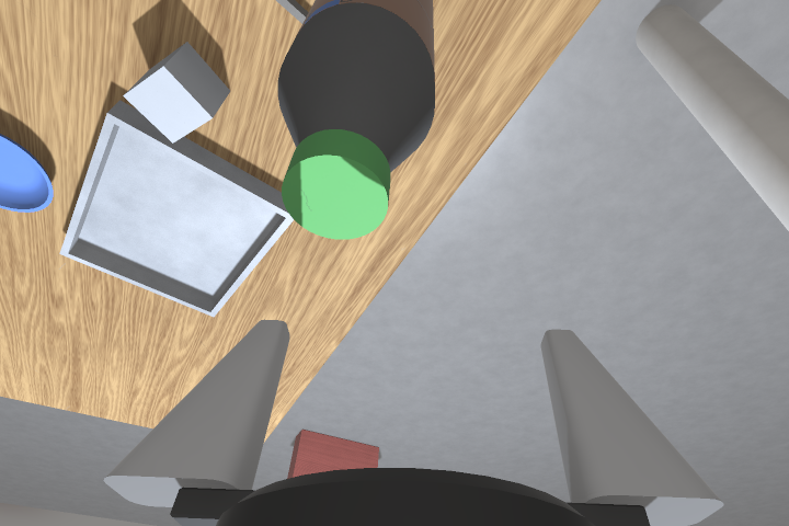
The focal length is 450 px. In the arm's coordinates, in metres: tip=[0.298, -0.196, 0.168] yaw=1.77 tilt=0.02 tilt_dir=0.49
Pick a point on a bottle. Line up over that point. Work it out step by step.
Bottle: at (356, 109)
Going straight down, the gripper lands at: (421, 53)
Gap right in the picture: about -0.019 m
Gap up in the picture: about 0.046 m (as if seen from straight overhead; perspective puts the point's pixel below the landing spot)
Picture right, in the arm's axes = (cos(yaw), sin(yaw)) = (cos(1.77), sin(1.77)) = (-0.198, 0.980)
Picture up, in the arm's axes = (-sin(yaw), cos(yaw)) = (-0.980, -0.198)
Move = gap right * picture right + gap up * picture up = -0.019 * (-0.198, 0.980) + 0.046 * (-0.980, -0.198) = (-0.041, -0.028) m
Target = tip + move = (0.298, -0.196) + (-0.041, -0.028) = (0.257, -0.224) m
Length of the move = sqrt((-0.041)^2 + (-0.028)^2) = 0.050 m
Already lined up (within 0.02 m)? 0.050 >= 0.02, so no
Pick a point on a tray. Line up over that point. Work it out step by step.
Tray: at (171, 215)
Going straight down, the gripper lands at: (421, 53)
Gap right in the picture: about -0.203 m
Gap up in the picture: about -0.133 m
Picture right, in the arm's axes = (cos(yaw), sin(yaw)) = (cos(1.77), sin(1.77)) = (-0.198, 0.980)
Picture up, in the arm's axes = (-sin(yaw), cos(yaw)) = (-0.980, -0.198)
Move = gap right * picture right + gap up * picture up = -0.203 * (-0.198, 0.980) + (-0.133) * (-0.980, -0.198) = (0.171, -0.173) m
Target = tip + move = (0.298, -0.196) + (0.171, -0.173) = (0.469, -0.369) m
Length of the move = sqrt(0.171^2 + (-0.173)^2) = 0.243 m
Already lined up (within 0.02 m)? 0.243 >= 0.02, so no
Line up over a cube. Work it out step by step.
Cube: at (179, 93)
Going straight down, the gripper lands at: (421, 53)
Gap right in the picture: about -0.141 m
Gap up in the picture: about -0.011 m
Picture right, in the arm's axes = (cos(yaw), sin(yaw)) = (cos(1.77), sin(1.77)) = (-0.198, 0.980)
Picture up, in the arm's axes = (-sin(yaw), cos(yaw)) = (-0.980, -0.198)
Move = gap right * picture right + gap up * picture up = -0.141 * (-0.198, 0.980) + (-0.011) * (-0.980, -0.198) = (0.039, -0.136) m
Target = tip + move = (0.298, -0.196) + (0.039, -0.136) = (0.337, -0.332) m
Length of the move = sqrt(0.039^2 + (-0.136)^2) = 0.141 m
Already lined up (within 0.02 m)? 0.141 >= 0.02, so no
